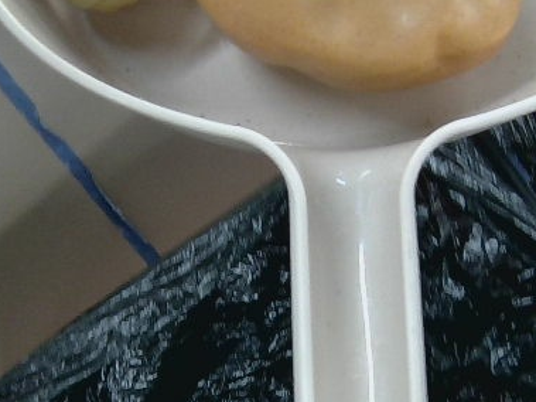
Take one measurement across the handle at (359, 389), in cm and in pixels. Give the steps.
Physical span ≈ 3.0 cm
Edge pixels: (295, 391), (424, 387)
Apparent span = √((424 - 295)² + (391 - 387)²) = 129 px
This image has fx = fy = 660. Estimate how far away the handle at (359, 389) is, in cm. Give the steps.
Depth = focal length × physical span / apparent span = 660 × 3.0 / 129 = 15.3 cm
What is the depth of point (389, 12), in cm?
20.2
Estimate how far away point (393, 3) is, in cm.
20.1
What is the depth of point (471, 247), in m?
0.337
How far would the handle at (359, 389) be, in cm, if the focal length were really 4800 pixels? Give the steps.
Depth = focal length × physical span / apparent span = 4800 × 3.0 / 129 = 111.6 cm
